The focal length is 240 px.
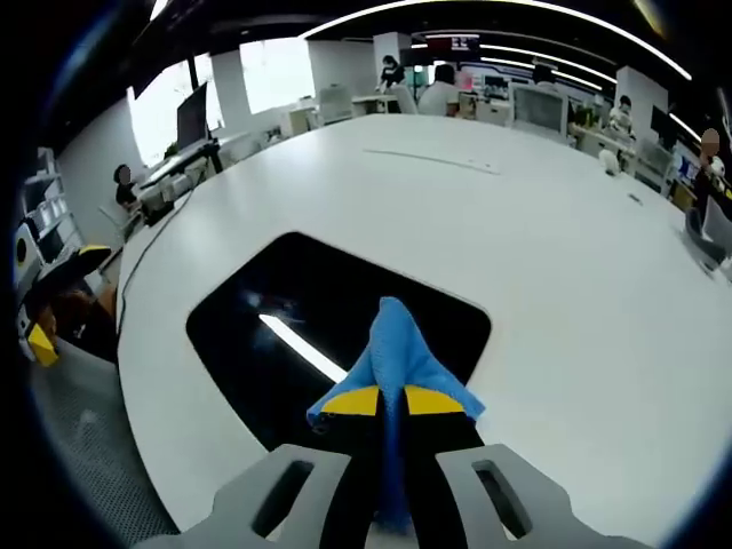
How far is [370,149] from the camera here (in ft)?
1.557

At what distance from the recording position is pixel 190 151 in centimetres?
56.2

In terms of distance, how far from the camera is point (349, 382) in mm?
122

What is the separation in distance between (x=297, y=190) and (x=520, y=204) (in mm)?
328

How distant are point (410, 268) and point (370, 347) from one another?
0.092 meters

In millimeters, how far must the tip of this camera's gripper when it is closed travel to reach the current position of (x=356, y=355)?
32

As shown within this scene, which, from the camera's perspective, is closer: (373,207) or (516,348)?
(516,348)

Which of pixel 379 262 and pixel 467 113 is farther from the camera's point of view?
pixel 467 113

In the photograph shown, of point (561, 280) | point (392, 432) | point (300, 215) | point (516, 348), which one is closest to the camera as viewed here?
point (392, 432)

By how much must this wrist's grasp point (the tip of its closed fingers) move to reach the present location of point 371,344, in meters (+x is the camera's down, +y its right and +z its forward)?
(-0.020, -0.016, 0.001)

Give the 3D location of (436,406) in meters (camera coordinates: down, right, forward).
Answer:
(0.050, 0.023, 0.085)

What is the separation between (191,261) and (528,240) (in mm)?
410

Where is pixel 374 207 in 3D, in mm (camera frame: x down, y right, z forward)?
(-87, -6, 282)

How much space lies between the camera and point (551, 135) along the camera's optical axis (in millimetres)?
1146

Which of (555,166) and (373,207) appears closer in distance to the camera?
(373,207)

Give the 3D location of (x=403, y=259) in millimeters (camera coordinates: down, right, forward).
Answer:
(-18, 21, 212)

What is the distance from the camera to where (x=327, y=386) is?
0.432 ft

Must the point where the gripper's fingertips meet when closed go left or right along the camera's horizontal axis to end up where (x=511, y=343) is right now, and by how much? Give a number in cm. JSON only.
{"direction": "right", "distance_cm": 7.9}

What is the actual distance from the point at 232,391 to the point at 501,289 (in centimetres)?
21.3

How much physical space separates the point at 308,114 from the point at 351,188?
436.0 centimetres

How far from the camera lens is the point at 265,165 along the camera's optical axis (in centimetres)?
51.2

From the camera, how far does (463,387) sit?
0.116 m

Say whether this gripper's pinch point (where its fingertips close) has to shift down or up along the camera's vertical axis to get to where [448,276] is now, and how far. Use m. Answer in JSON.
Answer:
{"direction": "up", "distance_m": 0.058}

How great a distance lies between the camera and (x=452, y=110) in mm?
1627

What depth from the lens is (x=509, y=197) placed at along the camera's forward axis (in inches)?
11.23

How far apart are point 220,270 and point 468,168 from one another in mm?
397

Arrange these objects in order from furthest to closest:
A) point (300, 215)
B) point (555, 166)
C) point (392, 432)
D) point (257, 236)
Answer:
point (555, 166) > point (300, 215) > point (257, 236) > point (392, 432)
